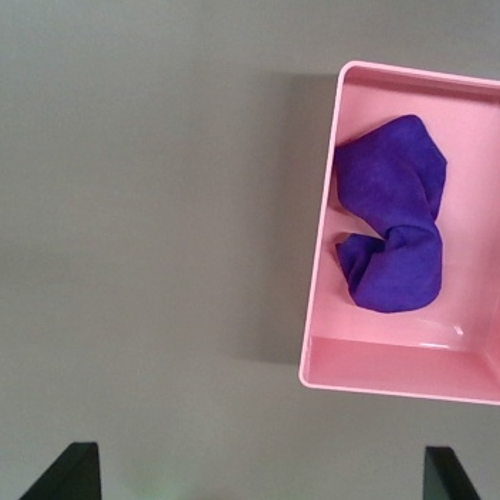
[request] Depth estimate for the limp purple cloth at x=391, y=213, please.
[reply] 542 mm.
[request] lateral offset of the limp purple cloth at x=391, y=213 from the gripper fingers?
[reply] Right by 100 mm.
[request] Vertically, in the gripper's view, how far is the limp purple cloth at x=391, y=213 from the jaws' center line?
[reply] Up by 59 mm.
